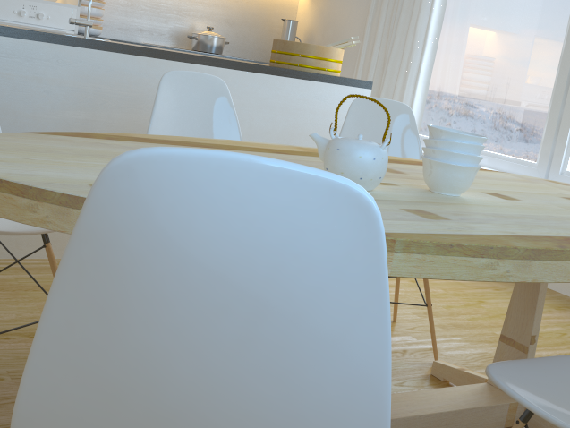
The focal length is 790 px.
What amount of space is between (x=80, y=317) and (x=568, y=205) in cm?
168

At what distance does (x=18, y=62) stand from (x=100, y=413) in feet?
8.46

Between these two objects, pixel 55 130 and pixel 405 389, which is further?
pixel 55 130

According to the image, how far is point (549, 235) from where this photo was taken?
63.8 inches

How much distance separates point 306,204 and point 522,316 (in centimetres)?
188

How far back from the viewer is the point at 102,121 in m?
3.37

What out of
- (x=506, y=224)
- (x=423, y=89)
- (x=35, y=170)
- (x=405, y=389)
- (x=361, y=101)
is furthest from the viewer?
(x=423, y=89)

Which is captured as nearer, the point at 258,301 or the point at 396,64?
the point at 258,301

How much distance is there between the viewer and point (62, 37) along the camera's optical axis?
3.19 meters

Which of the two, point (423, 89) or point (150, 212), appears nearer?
point (150, 212)

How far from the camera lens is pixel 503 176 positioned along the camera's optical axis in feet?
8.64

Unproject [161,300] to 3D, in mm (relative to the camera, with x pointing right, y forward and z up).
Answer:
(-119, 759, -83)

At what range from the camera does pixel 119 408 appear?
2.70 feet

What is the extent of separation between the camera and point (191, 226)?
727mm

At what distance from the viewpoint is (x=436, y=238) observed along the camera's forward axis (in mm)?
1396

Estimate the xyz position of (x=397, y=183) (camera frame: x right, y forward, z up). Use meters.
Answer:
(0.29, 2.05, 0.08)

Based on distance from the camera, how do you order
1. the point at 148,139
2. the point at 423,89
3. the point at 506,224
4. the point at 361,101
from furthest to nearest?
the point at 423,89, the point at 361,101, the point at 148,139, the point at 506,224

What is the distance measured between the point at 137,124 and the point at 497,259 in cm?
232

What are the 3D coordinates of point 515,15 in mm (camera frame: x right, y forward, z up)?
(1370, 4767, 1178)

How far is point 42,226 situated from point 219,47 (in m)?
4.79

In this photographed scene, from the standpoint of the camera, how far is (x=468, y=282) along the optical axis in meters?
4.22

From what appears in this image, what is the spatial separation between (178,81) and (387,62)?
9.52 feet

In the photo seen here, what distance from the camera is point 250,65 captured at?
145 inches
